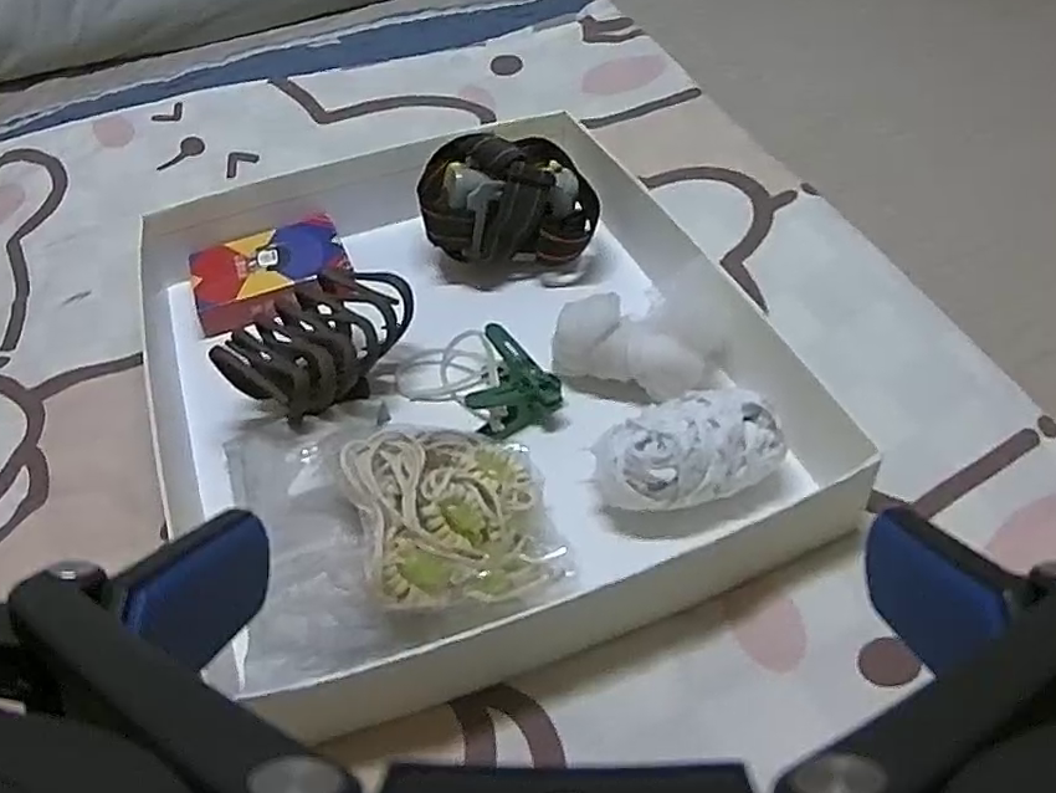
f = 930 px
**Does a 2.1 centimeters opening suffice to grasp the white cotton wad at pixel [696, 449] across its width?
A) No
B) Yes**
A

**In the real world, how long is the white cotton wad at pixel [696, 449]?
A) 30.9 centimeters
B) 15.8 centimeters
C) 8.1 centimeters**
C

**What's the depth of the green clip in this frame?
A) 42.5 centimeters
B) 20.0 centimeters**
A

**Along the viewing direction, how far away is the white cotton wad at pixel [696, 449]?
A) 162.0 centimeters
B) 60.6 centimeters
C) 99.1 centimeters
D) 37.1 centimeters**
D

